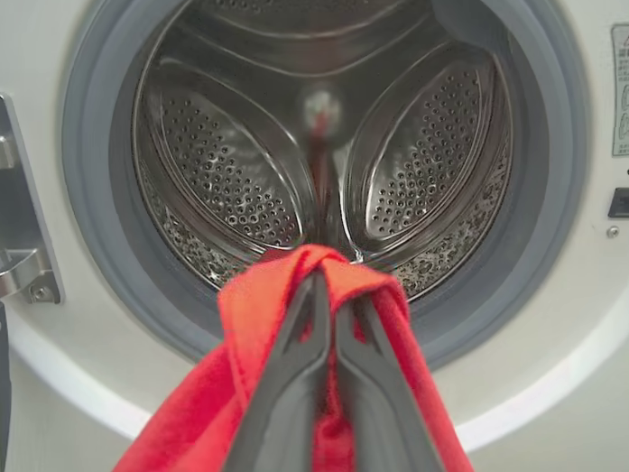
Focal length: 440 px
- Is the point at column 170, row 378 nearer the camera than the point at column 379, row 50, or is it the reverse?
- The point at column 170, row 378
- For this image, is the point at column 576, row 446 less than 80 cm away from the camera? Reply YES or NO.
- YES
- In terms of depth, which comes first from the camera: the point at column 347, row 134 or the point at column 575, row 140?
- The point at column 575, row 140
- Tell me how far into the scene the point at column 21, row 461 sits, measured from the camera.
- Approximately 33.6 cm
